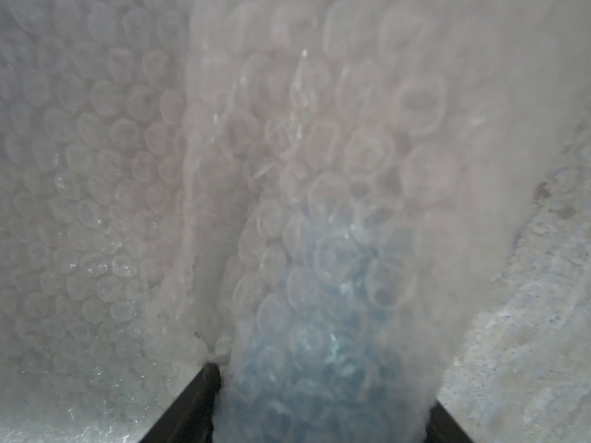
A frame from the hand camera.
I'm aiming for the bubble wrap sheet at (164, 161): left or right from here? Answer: left
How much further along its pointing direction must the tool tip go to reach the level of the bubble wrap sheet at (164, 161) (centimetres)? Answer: 2.9 cm
